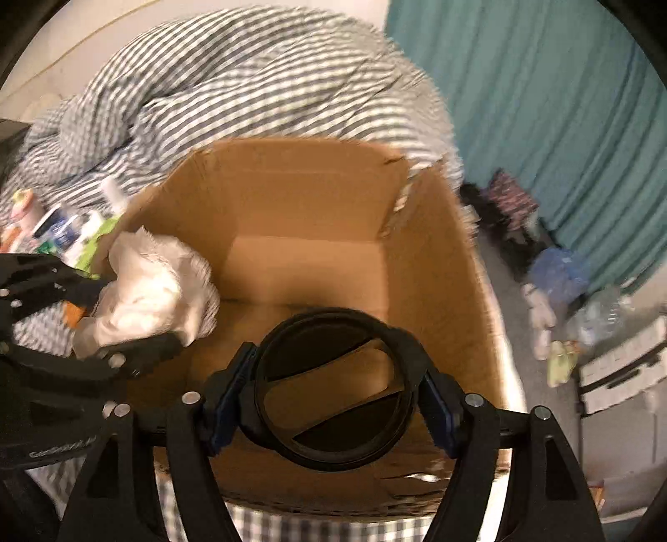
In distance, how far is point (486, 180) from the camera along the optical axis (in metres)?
1.448

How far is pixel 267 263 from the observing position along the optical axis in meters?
0.321

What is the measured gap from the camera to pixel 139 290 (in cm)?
10.3

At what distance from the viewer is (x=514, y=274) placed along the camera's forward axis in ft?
3.865

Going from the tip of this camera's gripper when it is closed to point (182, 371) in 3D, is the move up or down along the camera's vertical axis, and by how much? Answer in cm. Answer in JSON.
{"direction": "down", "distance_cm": 5.9}

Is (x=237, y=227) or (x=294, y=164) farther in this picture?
(x=237, y=227)

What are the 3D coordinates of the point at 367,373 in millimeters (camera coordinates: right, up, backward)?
(34, -96, -249)

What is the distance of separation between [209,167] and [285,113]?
0.139 m

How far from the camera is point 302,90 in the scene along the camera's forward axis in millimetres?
286

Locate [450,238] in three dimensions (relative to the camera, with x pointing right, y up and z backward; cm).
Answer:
(9.2, 3.2, -18.5)

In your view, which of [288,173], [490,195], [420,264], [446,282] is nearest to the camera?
[446,282]

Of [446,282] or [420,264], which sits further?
[420,264]

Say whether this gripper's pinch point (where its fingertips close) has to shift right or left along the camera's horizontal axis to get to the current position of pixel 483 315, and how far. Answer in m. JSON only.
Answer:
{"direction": "right", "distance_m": 0.088}

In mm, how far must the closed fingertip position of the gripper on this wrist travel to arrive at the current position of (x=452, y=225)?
133

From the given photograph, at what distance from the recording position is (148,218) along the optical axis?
6.89 inches

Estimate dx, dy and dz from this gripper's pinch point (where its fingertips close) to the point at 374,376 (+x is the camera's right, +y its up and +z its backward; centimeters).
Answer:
(4.1, -6.2, -11.8)

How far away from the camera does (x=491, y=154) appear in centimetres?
126.9

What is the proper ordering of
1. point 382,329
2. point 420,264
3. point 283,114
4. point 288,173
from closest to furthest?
point 382,329, point 420,264, point 288,173, point 283,114

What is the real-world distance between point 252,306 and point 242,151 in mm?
175

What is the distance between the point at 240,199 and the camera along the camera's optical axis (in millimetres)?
293

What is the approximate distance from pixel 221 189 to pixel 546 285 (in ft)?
5.099

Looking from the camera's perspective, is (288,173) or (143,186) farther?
(143,186)

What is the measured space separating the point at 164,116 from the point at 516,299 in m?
1.517

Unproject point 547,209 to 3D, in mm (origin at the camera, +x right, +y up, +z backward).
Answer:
(1685, 552, -1448)

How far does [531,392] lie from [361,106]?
1.249 meters

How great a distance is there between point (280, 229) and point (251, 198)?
2.36 inches

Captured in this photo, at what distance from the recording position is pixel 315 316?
0.325ft
